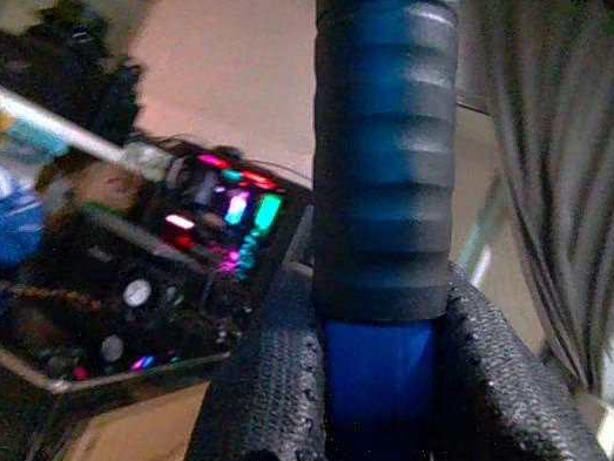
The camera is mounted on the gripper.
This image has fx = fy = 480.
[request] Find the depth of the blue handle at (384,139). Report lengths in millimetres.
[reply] 66 mm.
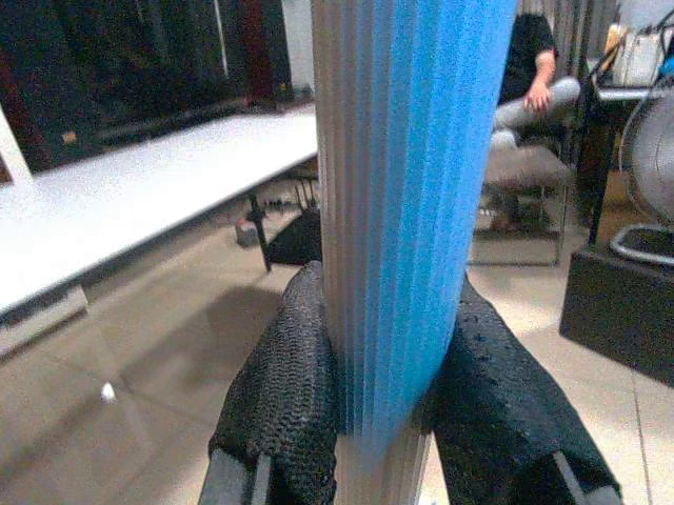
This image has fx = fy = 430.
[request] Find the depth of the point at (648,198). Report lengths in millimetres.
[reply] 1111 mm.
